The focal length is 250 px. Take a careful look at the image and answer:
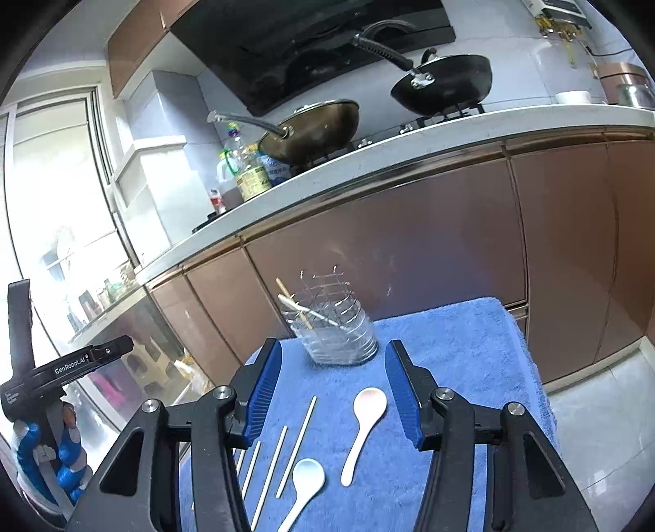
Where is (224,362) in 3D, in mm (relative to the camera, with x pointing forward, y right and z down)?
(777, -372, 287)

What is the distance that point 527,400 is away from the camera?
0.716 feet

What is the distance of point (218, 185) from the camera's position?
80.1cm

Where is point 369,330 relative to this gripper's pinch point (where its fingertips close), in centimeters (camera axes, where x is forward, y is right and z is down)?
(29.9, 6.1, 5.3)

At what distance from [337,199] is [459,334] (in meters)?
0.32

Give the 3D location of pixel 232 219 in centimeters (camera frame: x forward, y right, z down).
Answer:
(50.0, -21.6, -12.7)

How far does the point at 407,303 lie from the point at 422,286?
1.91 inches

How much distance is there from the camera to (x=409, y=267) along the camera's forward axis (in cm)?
46.0

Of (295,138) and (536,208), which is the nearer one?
(536,208)

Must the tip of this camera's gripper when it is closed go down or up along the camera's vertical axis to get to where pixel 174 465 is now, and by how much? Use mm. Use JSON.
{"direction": "down", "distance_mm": 23}

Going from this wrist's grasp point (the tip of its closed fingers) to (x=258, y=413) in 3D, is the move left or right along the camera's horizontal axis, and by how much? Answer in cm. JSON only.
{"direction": "left", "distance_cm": 2.7}

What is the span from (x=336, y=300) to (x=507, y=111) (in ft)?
1.54

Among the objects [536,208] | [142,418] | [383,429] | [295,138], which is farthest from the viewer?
[295,138]

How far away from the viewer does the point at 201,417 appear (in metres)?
0.06

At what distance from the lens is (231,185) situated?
0.78 meters

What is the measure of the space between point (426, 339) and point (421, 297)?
0.10 meters

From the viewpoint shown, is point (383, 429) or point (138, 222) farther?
point (138, 222)

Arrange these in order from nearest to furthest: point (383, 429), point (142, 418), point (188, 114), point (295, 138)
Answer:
point (142, 418)
point (383, 429)
point (295, 138)
point (188, 114)

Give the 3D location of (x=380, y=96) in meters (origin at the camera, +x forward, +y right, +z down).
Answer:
(0.759, 0.179, -0.687)

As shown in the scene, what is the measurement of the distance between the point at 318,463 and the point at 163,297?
0.75m

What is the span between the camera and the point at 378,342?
467 mm

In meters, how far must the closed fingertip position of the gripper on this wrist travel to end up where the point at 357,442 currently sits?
0.23

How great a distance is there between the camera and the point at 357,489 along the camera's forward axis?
8.73 inches

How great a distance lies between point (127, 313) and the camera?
0.83 meters

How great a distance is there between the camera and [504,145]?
30.8 cm

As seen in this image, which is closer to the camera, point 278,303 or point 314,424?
point 314,424

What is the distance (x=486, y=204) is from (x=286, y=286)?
439 mm
